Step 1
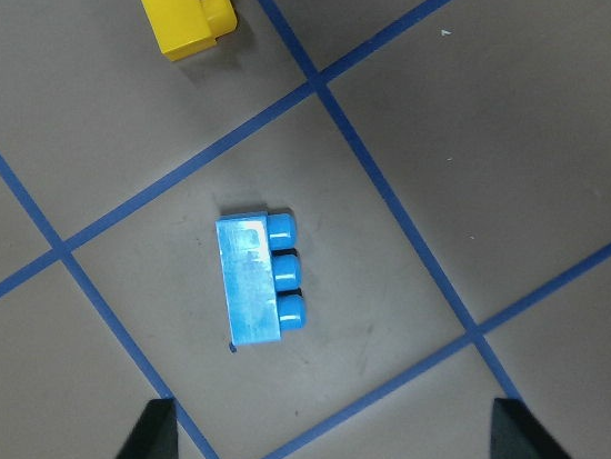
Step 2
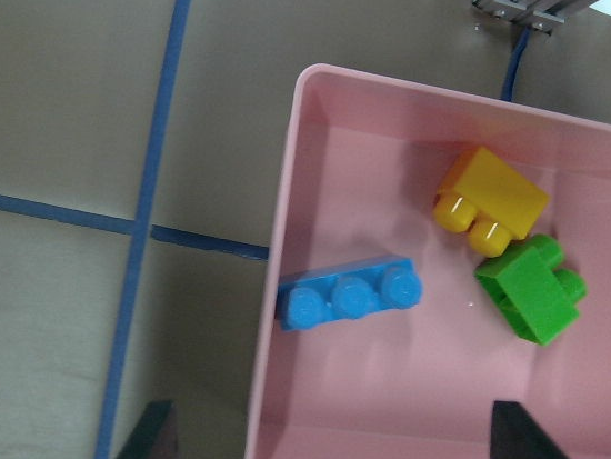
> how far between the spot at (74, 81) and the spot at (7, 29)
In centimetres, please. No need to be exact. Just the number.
5
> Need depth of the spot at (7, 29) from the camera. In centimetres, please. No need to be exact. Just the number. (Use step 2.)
34
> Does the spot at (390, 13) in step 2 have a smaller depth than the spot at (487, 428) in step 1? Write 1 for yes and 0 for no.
1
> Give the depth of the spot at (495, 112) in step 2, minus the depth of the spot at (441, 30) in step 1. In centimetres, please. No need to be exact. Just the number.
-9
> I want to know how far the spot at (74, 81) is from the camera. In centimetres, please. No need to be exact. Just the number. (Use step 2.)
35
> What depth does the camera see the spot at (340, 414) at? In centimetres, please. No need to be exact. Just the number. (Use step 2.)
38
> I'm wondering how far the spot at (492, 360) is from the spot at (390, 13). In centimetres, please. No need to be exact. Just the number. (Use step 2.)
27
